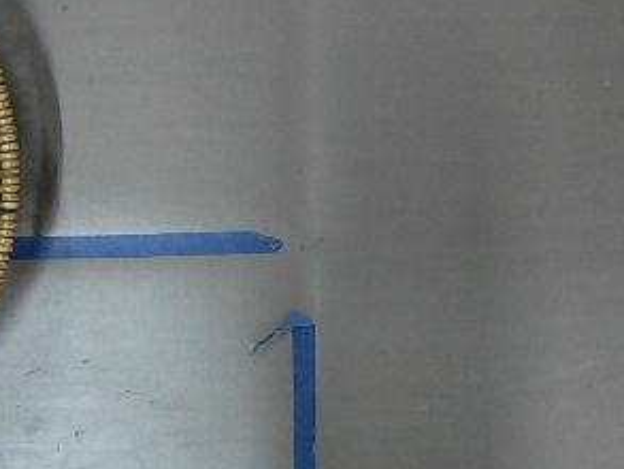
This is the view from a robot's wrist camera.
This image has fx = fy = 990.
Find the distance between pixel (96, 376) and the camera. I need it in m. 0.416 metres
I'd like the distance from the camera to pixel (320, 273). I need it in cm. 42.0 centimetres
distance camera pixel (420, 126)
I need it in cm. 42.0 centimetres
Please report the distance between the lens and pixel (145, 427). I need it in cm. 41.9 centimetres
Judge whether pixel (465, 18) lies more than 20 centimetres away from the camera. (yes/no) yes
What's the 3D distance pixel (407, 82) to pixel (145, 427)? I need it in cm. 18.4 centimetres
